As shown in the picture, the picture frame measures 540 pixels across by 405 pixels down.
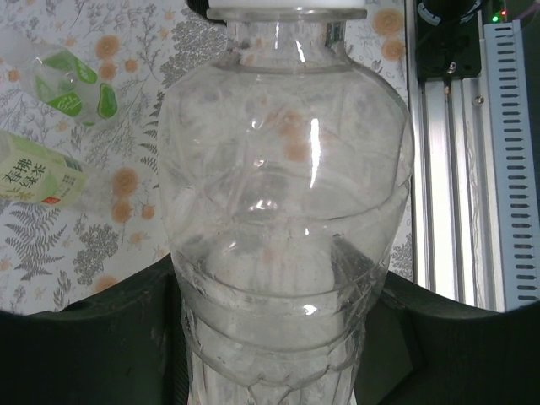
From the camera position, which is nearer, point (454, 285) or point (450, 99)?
point (454, 285)

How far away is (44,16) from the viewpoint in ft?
1.727

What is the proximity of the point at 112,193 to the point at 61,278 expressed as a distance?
0.440ft

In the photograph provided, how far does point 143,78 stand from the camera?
47.5cm

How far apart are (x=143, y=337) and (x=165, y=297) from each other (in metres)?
0.016

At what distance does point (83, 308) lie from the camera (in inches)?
2.73

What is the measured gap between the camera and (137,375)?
72 millimetres

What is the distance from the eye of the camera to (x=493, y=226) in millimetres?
367

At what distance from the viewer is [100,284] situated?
1.422 feet

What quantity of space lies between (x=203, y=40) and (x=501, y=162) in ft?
1.364

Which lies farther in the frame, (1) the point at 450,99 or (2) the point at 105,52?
(2) the point at 105,52

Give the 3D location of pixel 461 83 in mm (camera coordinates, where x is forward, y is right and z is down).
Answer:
(399, 238, -146)

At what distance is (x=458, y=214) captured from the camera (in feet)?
1.232

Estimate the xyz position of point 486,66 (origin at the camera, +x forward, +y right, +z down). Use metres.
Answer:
(0.397, 0.267, -0.166)

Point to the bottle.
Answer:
(278, 212)

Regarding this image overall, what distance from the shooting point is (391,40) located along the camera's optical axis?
0.422 meters

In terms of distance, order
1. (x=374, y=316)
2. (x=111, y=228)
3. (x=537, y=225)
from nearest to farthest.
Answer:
(x=374, y=316) < (x=537, y=225) < (x=111, y=228)

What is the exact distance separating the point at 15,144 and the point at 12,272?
0.259 m
